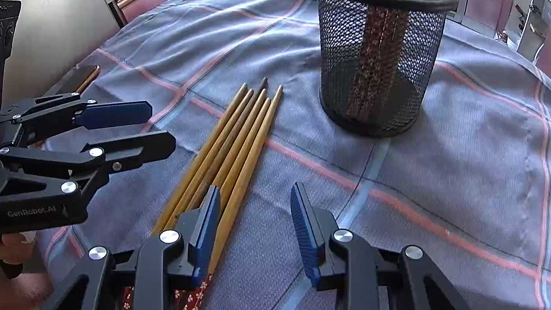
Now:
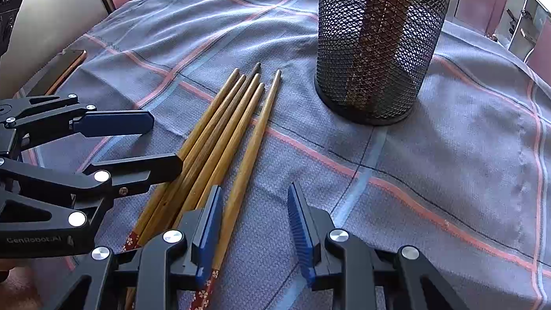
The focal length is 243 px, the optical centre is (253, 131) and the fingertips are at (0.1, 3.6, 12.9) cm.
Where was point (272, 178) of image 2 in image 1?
[277, 191]
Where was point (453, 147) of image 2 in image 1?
[457, 156]
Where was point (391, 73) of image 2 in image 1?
[393, 84]
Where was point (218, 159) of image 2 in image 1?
[227, 173]
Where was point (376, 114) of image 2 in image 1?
[378, 126]
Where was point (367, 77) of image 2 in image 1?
[369, 91]
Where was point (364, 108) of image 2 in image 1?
[366, 121]
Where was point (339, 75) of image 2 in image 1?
[342, 89]
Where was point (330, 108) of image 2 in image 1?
[334, 122]
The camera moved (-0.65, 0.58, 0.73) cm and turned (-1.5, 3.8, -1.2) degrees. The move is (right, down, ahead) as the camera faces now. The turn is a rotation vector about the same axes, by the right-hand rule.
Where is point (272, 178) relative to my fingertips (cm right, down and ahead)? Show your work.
Match in image 1: (277, 191)
Lens distortion: small
With the camera's turn undone = (277, 191) rotated by (1.5, -3.8, 1.2) degrees = (260, 184)
Parallax in x = 260 - 272 = -12 px
Pixels from centre = 260 - 253 = 7 px
Depth = (focal length * move right - pixels from centre * move ahead) / parallax = (243 * (-0.65) - 7 * 0.73) / (-12) = (-157.95 - 5.11) / (-12) = -163.06 / (-12) = 13.6 cm
Right of the camera = (x - centre x) * depth / focal length = (272 - 253) * 13.6 / 243 = 1.1 cm
Down from the camera = (y - centre y) * depth / focal length = (178 - 131) * 13.6 / 243 = 2.6 cm
From the fingertips = (right, down, depth) - fingertips = (1.1, 2.6, 13.6) - (0.1, 3.6, 12.9) = (1.0, -1.0, 0.7) cm
Would the fingertips close on that exact spot? maybe
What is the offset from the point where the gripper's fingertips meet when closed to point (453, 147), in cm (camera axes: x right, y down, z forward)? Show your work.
Match in image 1: (457, 156)
Lens distortion: noticeable, but triangulation still works here
With the camera's turn undone = (457, 156) rotated by (1.5, -3.8, 1.2) degrees = (430, 152)
Parallax in x = 430 - 453 = -23 px
Pixels from centre = 430 - 253 = 177 px
Depth = (focal length * move right - pixels from centre * move ahead) / parallax = (243 * (-0.65) - 177 * 0.73) / (-23) = (-157.95 - 129.21) / (-23) = -287.16 / (-23) = 12.5 cm
Right of the camera ~ 13.8 cm
Down from the camera ~ 1.1 cm
From the fingertips = (right, down, depth) - fingertips = (13.8, 1.1, 12.5) - (0.1, 3.6, 12.9) = (13.7, -2.5, -0.4) cm
Would the fingertips close on that exact spot? no
